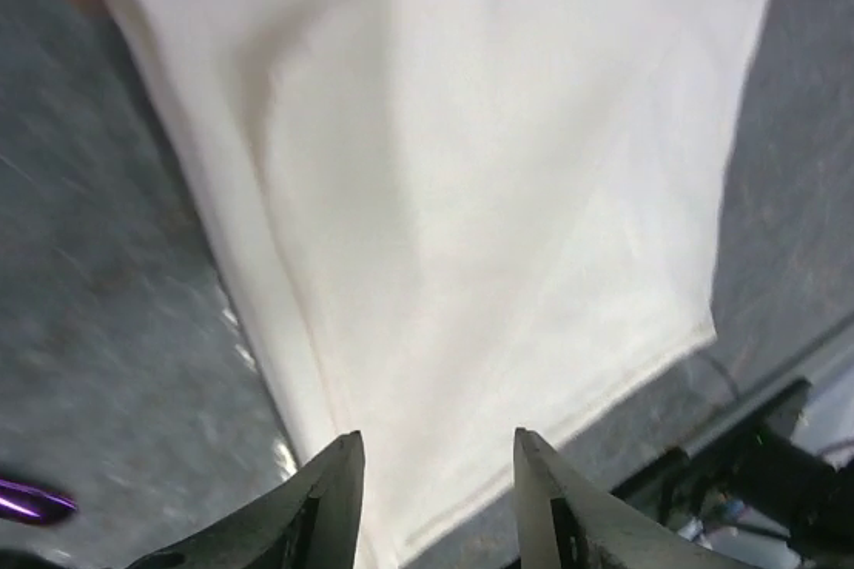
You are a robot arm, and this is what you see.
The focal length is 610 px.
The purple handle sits 11.7 cm from the gripper's fingertips.
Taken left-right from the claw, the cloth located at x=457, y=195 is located 0.7 cm to the right.
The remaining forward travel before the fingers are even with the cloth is 10.3 cm.
